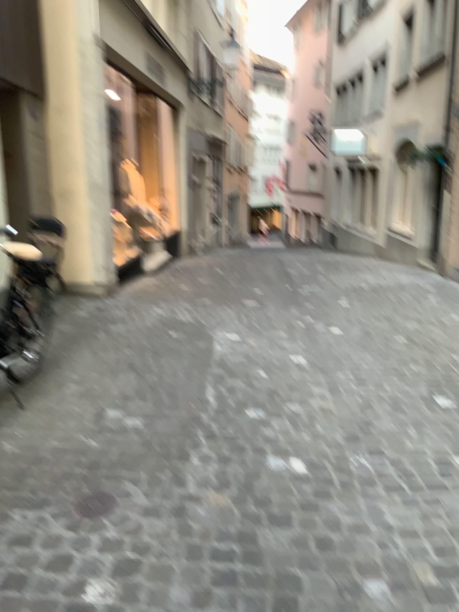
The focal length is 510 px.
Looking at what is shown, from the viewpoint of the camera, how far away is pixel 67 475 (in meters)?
2.39

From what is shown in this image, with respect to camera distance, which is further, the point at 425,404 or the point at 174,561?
the point at 425,404

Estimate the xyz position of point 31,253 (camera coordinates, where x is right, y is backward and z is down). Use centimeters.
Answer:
(-121, -311, -31)

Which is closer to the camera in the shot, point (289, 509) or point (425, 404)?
point (289, 509)

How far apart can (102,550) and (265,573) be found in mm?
616

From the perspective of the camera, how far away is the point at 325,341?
457cm

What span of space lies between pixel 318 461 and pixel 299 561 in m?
0.73

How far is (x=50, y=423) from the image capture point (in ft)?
9.43

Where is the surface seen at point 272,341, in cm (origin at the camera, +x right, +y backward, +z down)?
(37, -455, 34)

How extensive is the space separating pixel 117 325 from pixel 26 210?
151cm

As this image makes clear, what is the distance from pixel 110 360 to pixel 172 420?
1.11 meters

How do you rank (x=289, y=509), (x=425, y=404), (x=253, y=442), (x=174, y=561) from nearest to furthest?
(x=174, y=561), (x=289, y=509), (x=253, y=442), (x=425, y=404)

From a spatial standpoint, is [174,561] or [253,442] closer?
[174,561]

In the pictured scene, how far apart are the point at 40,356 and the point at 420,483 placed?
2633 millimetres

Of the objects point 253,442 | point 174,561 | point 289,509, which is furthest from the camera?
point 253,442

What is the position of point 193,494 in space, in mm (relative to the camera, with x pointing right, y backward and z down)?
(-164, -2273, 848)

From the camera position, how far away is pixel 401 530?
6.88ft

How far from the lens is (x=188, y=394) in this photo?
3.33m

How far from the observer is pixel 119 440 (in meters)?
2.72

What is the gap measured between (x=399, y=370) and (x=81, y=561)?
274cm

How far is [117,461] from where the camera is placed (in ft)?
8.25

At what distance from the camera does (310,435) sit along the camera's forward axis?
2.85 meters

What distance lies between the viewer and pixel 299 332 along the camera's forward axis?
192 inches
